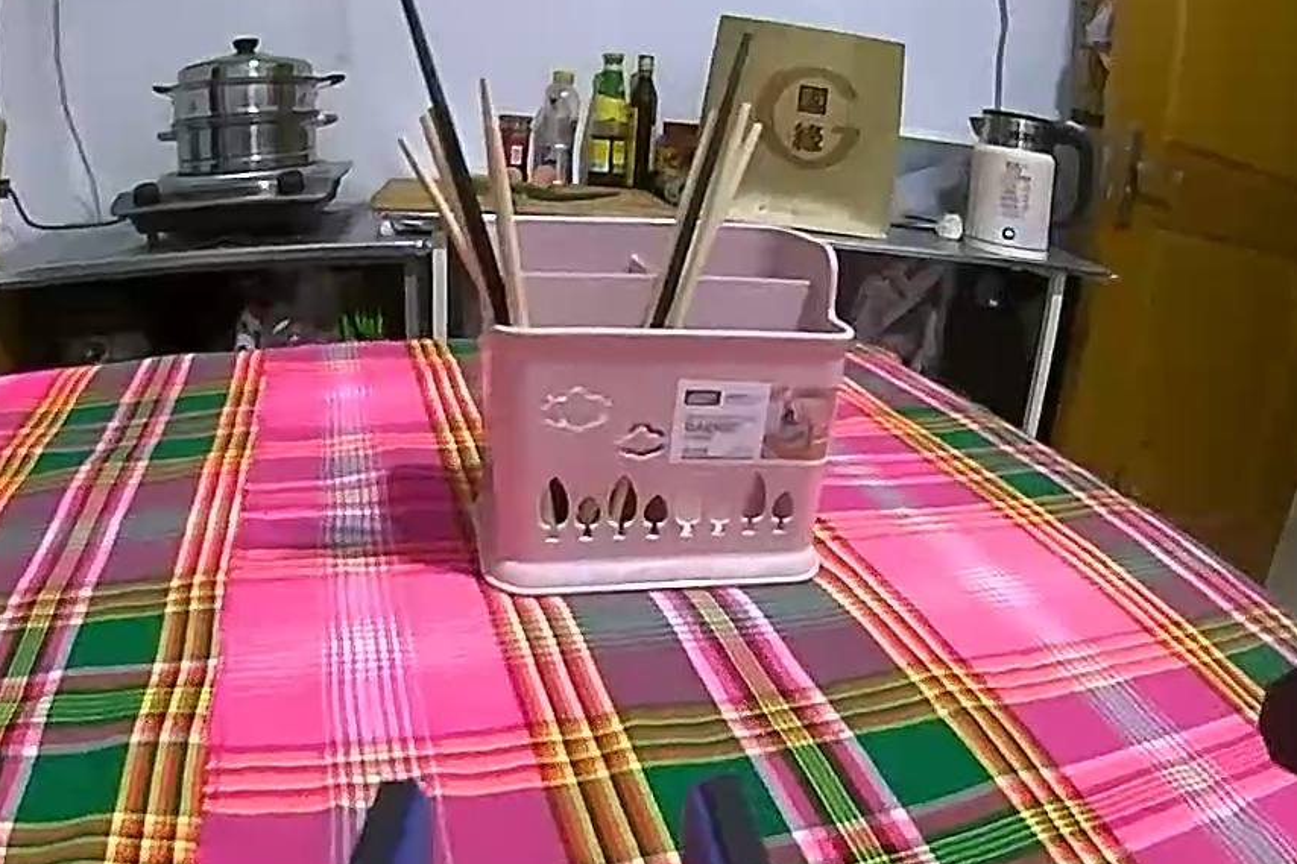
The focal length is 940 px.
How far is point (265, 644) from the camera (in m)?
0.34
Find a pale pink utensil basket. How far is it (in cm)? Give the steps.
Position in the image: (637, 457)
Opposite edges: (480, 404), (834, 408)
Span in pixels = sqrt((834 - 480)^2 + (408 - 404)^2) = 354 px
Real span ≈ 14.2 cm
Distance from the camera = focal length * real span / span in pixels = 940 * 14.2 / 354 = 37.7 cm
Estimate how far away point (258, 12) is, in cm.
144.1
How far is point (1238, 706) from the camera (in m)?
0.31
